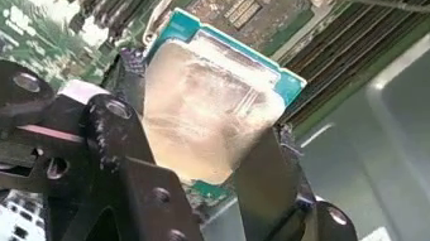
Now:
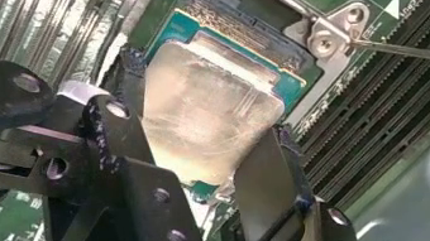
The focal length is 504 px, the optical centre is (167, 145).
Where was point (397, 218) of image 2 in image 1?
[343, 121]
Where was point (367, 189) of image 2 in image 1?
[326, 103]
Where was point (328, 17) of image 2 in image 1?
out of view
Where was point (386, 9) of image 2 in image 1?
out of view
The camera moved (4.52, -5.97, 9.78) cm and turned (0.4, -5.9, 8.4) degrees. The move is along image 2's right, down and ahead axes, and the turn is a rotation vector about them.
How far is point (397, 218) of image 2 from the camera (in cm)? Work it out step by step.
In image 1: (343, 121)
Lens distortion: small
With the camera's turn undone = (343, 121) rotated by (-0.4, 5.9, -8.4) degrees = (398, 93)
Shift in y = 93 − 218 = -125 px
Pixels from centre = 93 − 145 = -52 px
Depth = (focal length × move down − pixels from centre × move ahead) ÷ shift = (504 × (-5.97) − (-52) × 9.78) ÷ (-125) = (-3008.88 − (-508.56)) ÷ (-125) = -2500.32 ÷ (-125) = 20.0 cm
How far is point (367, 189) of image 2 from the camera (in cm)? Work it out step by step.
In image 1: (326, 103)
Lens distortion: small
With the camera's turn undone = (326, 103) rotated by (-0.4, 5.9, -8.4) degrees = (377, 77)
Shift in y = 77 − 189 = -112 px
Pixels from centre = 77 − 145 = -68 px
Depth = (focal length × move down − pixels from centre × move ahead) ÷ shift = (504 × (-5.97) − (-68) × 9.78) ÷ (-112) = (-3008.88 − (-665.04)) ÷ (-112) = -2343.84 ÷ (-112) = 20.9 cm
